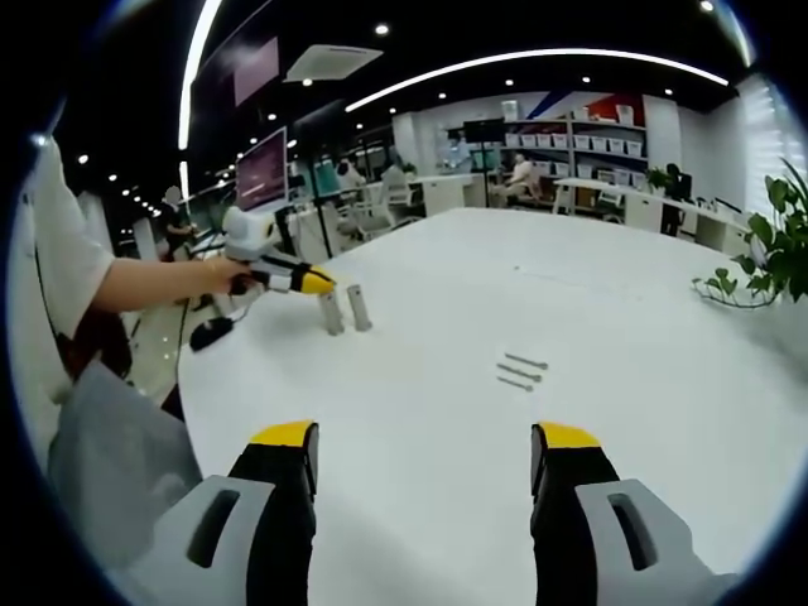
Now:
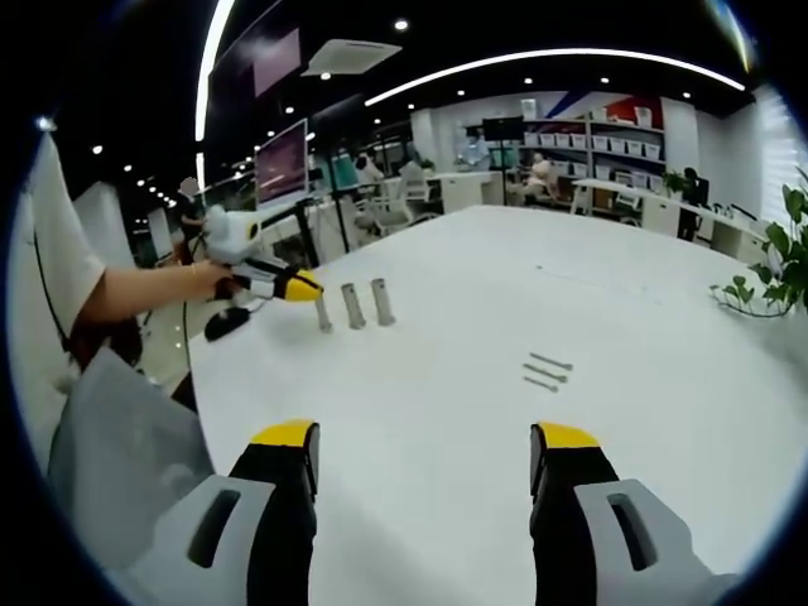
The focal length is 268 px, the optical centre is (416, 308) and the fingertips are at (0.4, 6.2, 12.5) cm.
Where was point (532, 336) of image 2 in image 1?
[510, 336]
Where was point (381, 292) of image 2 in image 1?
[358, 298]
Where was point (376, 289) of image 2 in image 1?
[353, 296]
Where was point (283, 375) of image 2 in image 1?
[268, 382]
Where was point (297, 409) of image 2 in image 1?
[280, 414]
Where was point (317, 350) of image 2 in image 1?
[303, 355]
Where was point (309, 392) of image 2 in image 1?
[293, 396]
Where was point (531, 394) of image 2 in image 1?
[507, 394]
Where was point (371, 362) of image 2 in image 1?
[351, 367]
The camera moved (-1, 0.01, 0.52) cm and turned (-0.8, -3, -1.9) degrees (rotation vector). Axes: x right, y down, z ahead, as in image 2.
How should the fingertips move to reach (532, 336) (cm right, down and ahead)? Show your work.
Same point in image 1: (510, 336)
Lens distortion: small
Without the rotation = (510, 336) rotated by (0.8, 3, 1.9) degrees = (525, 336)
Disparity in x = 525 - 532 = -7 px, too small to triangulate
Depth by eye ≈ 31.0 cm
Right of the camera ≈ 14.3 cm
Down from the camera ≈ 3.4 cm
From the fingertips = (right, down, depth) - fingertips = (14.3, 3.4, 31.0) - (0.4, 6.2, 12.5) = (13.9, -2.8, 18.5) cm
Between the fingers? no
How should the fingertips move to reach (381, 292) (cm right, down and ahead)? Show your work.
Same point in image 1: (358, 298)
Lens distortion: small
Without the rotation = (358, 298) rotated by (0.8, 3, 1.9) degrees = (373, 293)
Disparity in x = 373 - 381 = -8 px, too small to triangulate
Depth by eye ≈ 35.5 cm
Right of the camera = (x - centre x) * depth / focal length = (381 - 416) * 35.5 / 268 = -4.6 cm
Down from the camera = (y - centre y) * depth / focal length = (292 - 308) * 35.5 / 268 = -2.1 cm
From the fingertips = (right, down, depth) - fingertips = (-4.6, -2.1, 35.5) - (0.4, 6.2, 12.5) = (-5.0, -8.3, 23.0) cm
Between the fingers? no
